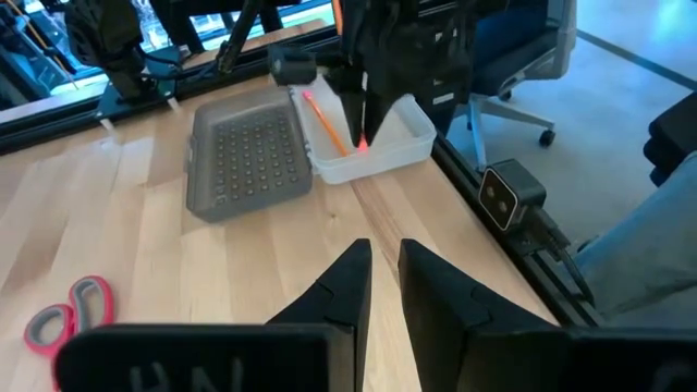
Robot: what's my move to the scissors in my own frame, on all axes? Relative to the jaws and in their own frame, the scissors is 26.6 centimeters left, 15.3 centimeters down and 16.8 centimeters forward.
Robot: what's my move to the orange pencil near 313,102 in my own frame, on all axes? Relative to the jaws and in their own frame, the orange pencil near 313,102 is 6.7 centimeters left, 1.3 centimeters up and 42.4 centimeters forward.
